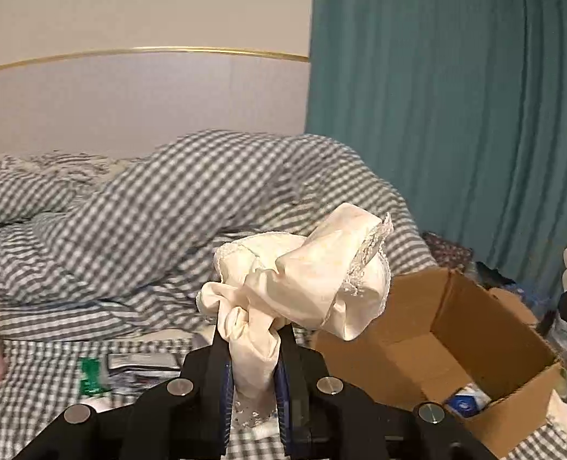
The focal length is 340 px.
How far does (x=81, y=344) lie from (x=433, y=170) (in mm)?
1887

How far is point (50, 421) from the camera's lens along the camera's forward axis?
1.093ft

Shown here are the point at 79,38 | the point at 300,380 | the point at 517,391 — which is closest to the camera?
the point at 300,380

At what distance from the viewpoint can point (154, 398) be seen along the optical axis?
0.225ft

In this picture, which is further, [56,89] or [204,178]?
[56,89]

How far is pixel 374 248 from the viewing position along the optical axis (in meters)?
0.12

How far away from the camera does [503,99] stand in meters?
1.74

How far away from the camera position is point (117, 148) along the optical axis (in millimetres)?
1193

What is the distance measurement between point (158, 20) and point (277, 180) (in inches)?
38.16

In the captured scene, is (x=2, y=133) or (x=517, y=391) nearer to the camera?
(x=517, y=391)

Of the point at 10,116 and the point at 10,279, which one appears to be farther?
the point at 10,116

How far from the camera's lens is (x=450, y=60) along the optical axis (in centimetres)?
154.1

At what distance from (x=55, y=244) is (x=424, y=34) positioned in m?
1.82

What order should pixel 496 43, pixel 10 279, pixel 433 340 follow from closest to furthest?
pixel 10 279, pixel 433 340, pixel 496 43

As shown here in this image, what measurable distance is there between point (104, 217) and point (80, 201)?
0.06 meters

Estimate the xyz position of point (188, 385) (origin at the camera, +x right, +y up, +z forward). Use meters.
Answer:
(-0.023, -0.039, 0.076)

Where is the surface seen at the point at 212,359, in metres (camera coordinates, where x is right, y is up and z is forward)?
(-0.020, -0.038, 0.091)

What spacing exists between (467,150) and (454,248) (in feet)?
2.01

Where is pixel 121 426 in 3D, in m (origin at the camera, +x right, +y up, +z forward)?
(-0.037, -0.046, 0.062)

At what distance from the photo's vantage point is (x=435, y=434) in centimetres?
5.8

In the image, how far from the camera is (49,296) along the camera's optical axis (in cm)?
45.3

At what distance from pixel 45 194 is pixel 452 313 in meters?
0.83

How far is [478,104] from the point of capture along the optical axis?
1.70 m
